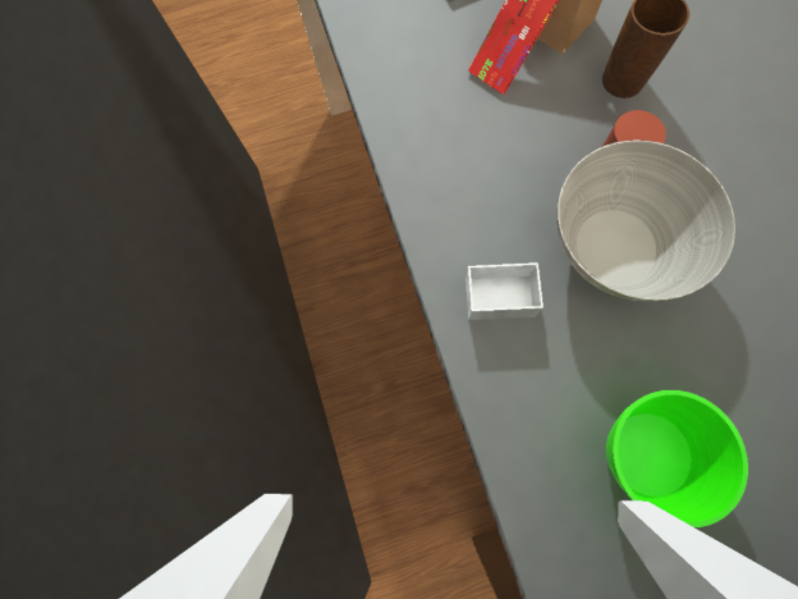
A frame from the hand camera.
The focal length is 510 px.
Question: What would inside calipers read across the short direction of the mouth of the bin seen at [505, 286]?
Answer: Approx. 4.1 centimeters.

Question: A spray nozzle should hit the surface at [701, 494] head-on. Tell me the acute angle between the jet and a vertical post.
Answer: Approx. 76°.

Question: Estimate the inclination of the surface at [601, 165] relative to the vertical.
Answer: Approx. 21°.

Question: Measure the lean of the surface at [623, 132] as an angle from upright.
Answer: Approx. 89°.

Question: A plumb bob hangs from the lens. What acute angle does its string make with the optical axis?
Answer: Approx. 16°.

